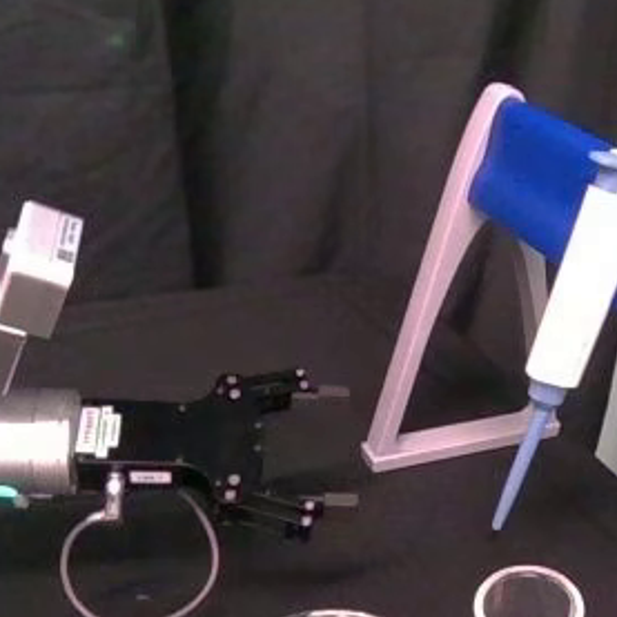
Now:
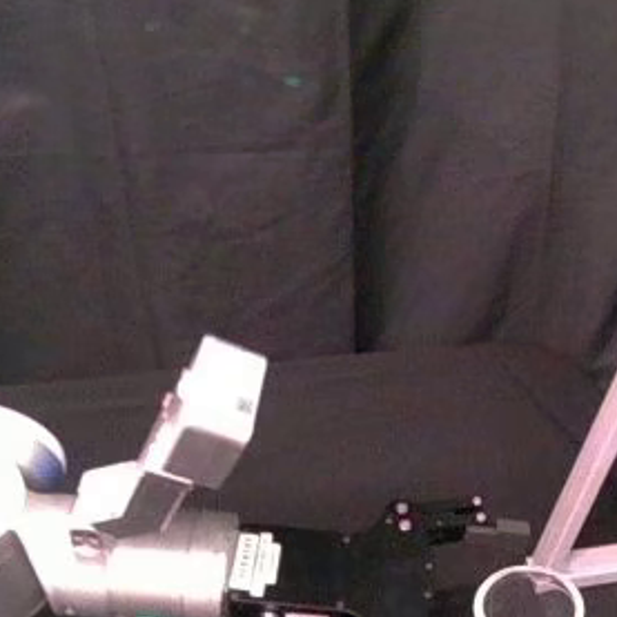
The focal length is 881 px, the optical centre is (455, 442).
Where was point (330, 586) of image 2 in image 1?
[170, 447]
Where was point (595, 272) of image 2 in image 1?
[418, 201]
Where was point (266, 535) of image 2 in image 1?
[107, 408]
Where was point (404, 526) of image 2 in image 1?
[234, 395]
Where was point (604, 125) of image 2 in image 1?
[411, 59]
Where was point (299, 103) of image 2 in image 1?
[116, 43]
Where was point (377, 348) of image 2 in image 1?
[216, 284]
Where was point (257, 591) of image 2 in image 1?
[101, 453]
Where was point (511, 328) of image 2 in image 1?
[345, 259]
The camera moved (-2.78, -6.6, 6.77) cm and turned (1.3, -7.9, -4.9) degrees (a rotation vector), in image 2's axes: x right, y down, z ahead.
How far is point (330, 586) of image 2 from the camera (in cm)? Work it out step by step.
Same point in image 1: (170, 447)
Lens distortion: small
With the camera's turn undone = (170, 447) rotated by (-1.3, 7.9, 4.9) degrees = (299, 448)
Shift in y = 448 - 586 = -138 px
Pixels from centre = 448 - 442 = 6 px
Depth = (focal length · move down - pixels from centre · move ahead) / shift = (881 · (-6.6) - 6 · 6.77) / (-138) = (-5814.6 - 40.62) / (-138) = -5855.22 / (-138) = 42.4 cm
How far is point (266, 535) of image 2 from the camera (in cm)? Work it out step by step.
Same point in image 1: (107, 408)
Lens distortion: small
With the camera's turn undone = (107, 408) rotated by (-1.3, 7.9, 4.9) degrees = (244, 406)
Shift in y = 406 - 535 = -129 px
Pixels from centre = 406 - 442 = -36 px
Depth = (focal length · move down - pixels from centre · move ahead) / shift = (881 · (-6.6) - (-36) · 6.77) / (-129) = (-5814.6 - (-243.72)) / (-129) = -5570.88 / (-129) = 43.2 cm
